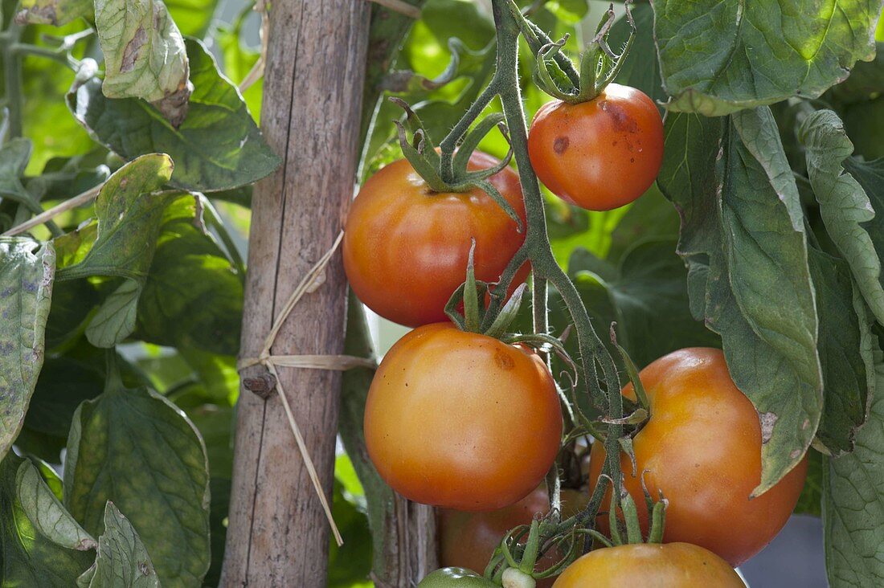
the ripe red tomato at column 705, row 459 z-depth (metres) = 0.473
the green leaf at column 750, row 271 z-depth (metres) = 0.463
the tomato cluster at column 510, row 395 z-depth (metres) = 0.479
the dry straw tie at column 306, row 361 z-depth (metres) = 0.582
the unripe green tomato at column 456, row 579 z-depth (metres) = 0.461
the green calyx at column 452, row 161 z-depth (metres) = 0.521
